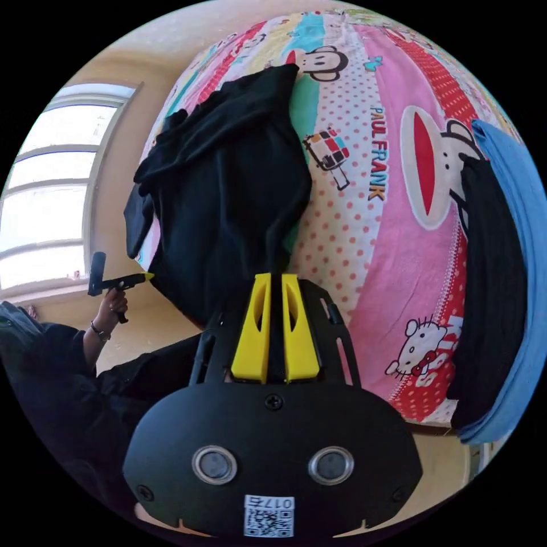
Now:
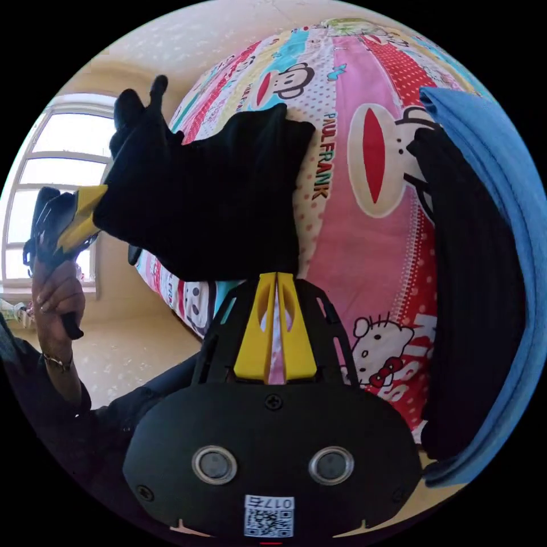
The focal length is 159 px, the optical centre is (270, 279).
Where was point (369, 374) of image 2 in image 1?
[412, 365]
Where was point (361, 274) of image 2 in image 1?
[414, 281]
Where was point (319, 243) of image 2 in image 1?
[377, 247]
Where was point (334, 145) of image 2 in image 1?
[386, 144]
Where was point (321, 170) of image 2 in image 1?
[375, 169]
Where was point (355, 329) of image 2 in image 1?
[407, 329]
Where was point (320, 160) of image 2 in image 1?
[374, 158]
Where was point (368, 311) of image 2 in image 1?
[418, 314]
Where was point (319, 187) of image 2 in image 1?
[375, 188]
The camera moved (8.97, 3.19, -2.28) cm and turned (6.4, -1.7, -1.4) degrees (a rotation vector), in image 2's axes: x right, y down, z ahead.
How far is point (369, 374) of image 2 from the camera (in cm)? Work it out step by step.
Same point in image 1: (412, 365)
Lens distortion: too large to triangulate
Depth: about 16.9 cm
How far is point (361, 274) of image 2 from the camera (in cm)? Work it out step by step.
Same point in image 1: (414, 281)
Lens distortion: too large to triangulate
Depth: about 18.6 cm
